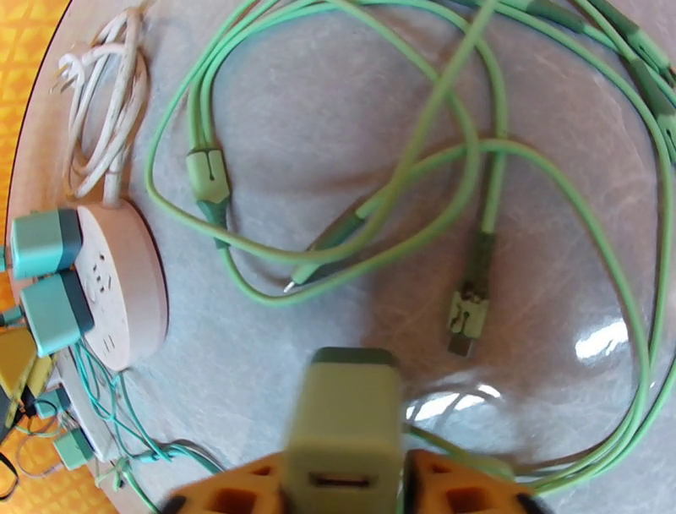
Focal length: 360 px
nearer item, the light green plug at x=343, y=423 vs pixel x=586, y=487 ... the light green plug at x=343, y=423
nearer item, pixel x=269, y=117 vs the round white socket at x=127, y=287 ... pixel x=269, y=117
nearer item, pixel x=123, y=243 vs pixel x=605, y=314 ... pixel x=605, y=314
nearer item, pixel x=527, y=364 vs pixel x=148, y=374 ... pixel x=527, y=364
